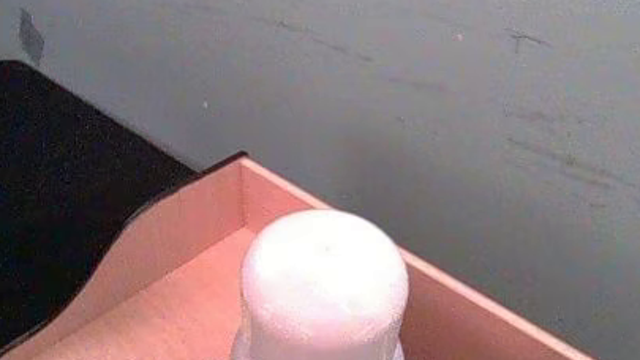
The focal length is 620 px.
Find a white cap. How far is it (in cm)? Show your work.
Pixel: (324, 275)
Edge pixels: (244, 304), (405, 304)
Size in pixels = 405 − 244 = 161 px
Actual size ≈ 3.1 cm
Depth = focal length × actual size / size in pixels = 620 × 3.1 / 161 = 11.9 cm
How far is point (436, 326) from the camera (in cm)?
31.6
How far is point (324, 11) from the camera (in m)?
0.41
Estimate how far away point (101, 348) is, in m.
0.34
